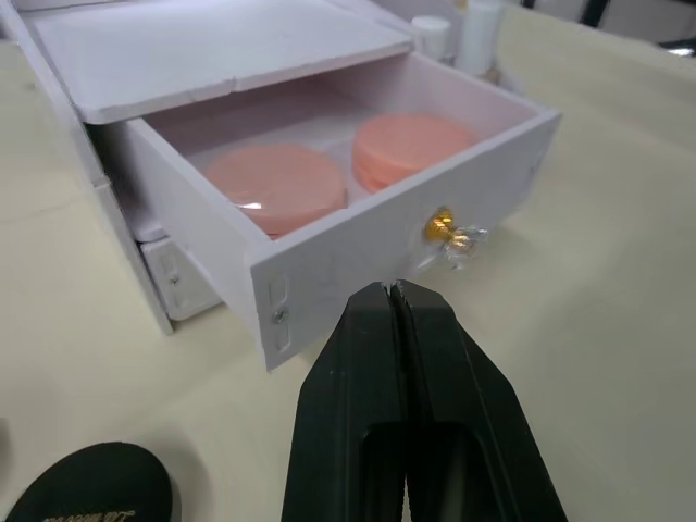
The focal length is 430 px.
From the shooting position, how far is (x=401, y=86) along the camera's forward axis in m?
0.223

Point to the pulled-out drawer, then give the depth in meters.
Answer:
[359,262], 0.126 meters

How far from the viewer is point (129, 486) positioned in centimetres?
14.1

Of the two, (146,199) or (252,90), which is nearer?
(146,199)

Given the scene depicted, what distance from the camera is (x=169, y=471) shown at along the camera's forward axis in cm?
16.3

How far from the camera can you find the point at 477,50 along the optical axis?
28.6 cm

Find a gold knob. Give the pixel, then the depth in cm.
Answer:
[440,227], 14.6 cm

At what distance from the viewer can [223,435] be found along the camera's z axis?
17.5 cm

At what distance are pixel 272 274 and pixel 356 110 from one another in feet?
0.504

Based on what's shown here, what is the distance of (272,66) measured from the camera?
0.568ft

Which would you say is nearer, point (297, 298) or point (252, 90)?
point (297, 298)

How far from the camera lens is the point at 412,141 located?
7.42 inches

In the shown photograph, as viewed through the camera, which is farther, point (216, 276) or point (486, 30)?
point (486, 30)

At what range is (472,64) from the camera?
0.289 meters

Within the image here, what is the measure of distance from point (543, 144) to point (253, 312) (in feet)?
0.461

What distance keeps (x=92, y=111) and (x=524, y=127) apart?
0.504ft

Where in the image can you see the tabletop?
[587, 327]

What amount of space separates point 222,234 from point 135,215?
74 millimetres

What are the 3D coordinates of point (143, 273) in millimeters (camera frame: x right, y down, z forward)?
(-89, 8, 183)

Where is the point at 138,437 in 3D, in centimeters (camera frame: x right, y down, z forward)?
(-8.7, 7.5, 17.2)
